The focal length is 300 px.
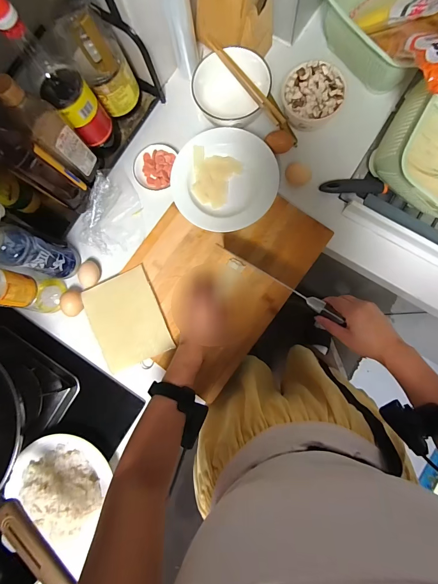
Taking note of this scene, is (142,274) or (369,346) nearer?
(369,346)

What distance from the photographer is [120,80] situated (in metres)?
0.566

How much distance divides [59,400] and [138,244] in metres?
0.355

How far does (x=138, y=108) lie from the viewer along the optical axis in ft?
2.129

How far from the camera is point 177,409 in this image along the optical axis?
1.385ft

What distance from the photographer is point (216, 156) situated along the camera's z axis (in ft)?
1.949

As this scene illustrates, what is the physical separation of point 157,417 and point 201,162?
0.471m

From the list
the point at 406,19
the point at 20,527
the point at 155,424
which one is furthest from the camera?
the point at 406,19

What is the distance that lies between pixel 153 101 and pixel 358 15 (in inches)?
17.16

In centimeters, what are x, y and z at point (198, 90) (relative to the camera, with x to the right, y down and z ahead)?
(-3.9, -39.5, 58.4)

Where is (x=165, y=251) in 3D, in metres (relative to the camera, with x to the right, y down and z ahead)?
(-0.110, -0.083, 0.611)

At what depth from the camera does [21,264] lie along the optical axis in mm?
498

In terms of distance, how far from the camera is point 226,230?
23.56 inches

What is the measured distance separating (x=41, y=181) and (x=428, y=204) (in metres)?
0.700

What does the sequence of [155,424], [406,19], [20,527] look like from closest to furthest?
1. [155,424]
2. [20,527]
3. [406,19]

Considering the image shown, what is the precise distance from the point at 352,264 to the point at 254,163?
0.287 meters

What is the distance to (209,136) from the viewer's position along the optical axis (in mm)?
585

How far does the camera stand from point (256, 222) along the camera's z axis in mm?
594

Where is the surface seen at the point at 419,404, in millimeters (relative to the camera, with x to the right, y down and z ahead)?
(263, 148, 392)

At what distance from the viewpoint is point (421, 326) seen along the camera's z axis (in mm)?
1398

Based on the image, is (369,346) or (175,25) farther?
(175,25)

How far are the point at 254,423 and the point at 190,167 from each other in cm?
48.0

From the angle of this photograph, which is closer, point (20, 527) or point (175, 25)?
point (20, 527)
